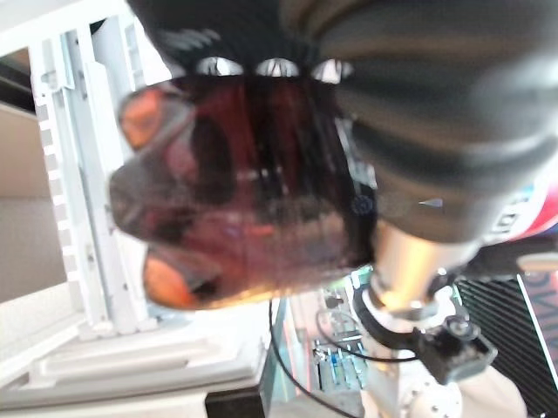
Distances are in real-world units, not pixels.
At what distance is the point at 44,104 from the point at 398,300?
0.401m

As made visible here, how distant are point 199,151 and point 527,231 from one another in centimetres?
17.6

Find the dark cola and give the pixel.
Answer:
[243,200]

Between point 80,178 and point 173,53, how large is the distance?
289mm

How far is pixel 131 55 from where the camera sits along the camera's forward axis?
0.972 feet

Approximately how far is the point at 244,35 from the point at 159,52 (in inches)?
0.97

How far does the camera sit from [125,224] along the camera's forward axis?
0.092 metres

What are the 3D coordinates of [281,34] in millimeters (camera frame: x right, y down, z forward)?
(-1, -48, 70)

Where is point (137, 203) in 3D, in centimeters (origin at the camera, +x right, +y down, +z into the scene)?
(-4.8, -0.7, 9.0)

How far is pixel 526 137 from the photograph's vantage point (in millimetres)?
49

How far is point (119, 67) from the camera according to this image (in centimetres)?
29.8

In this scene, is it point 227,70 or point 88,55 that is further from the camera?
point 88,55

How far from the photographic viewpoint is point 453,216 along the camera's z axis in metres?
0.068

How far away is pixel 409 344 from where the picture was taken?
211 millimetres

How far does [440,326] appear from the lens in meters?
0.203

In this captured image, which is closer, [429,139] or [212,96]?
[429,139]

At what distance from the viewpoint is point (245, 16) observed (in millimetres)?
67

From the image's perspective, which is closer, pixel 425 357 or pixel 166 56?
pixel 166 56
